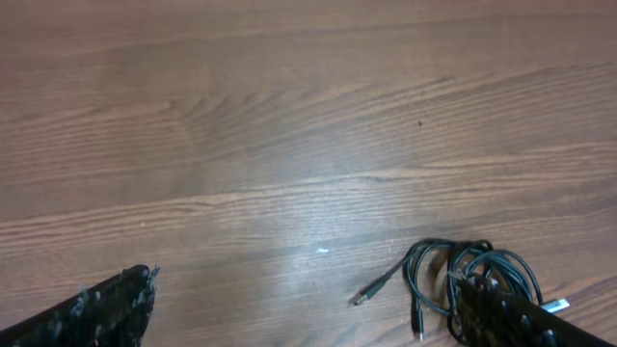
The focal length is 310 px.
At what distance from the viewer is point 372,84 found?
412mm

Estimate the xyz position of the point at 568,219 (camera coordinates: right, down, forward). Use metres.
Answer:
(0.320, 0.056, 0.383)

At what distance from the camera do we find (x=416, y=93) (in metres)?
0.414

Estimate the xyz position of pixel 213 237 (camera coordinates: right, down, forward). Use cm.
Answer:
(-10.3, 6.8, 33.7)

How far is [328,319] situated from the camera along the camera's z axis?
1.063 ft

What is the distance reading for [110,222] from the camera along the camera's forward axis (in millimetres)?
331

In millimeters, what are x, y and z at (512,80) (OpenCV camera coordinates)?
(286, -132, 437)

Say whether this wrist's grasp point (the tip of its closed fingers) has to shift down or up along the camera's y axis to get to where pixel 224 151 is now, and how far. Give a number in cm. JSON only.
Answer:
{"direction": "up", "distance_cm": 5.9}

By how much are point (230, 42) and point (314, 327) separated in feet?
1.176

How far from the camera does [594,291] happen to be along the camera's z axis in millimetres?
360

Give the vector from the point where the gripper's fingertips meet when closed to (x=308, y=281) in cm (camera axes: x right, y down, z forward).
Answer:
(-0.1, 8.1, 23.8)

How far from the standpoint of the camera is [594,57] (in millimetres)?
464

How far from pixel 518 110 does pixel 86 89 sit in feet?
1.819

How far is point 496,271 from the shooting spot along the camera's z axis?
354 millimetres

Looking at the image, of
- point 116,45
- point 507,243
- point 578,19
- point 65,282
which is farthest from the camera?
point 578,19

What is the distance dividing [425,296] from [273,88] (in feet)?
0.992

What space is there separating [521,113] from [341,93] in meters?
0.248

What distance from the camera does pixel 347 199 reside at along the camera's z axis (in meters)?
0.363

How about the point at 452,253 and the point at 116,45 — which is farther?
the point at 116,45

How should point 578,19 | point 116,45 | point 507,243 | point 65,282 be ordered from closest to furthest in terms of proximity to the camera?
point 65,282 → point 507,243 → point 116,45 → point 578,19

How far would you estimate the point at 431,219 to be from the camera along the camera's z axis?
36.6 centimetres

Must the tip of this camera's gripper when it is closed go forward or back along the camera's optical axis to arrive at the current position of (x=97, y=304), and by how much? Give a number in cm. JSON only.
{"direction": "back", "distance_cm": 2.4}

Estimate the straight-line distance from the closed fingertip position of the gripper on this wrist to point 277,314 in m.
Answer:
0.253

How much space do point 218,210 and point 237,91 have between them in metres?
0.151

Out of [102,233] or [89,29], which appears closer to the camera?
[102,233]

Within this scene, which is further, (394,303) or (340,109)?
(340,109)

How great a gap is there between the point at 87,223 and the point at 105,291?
1.038 feet
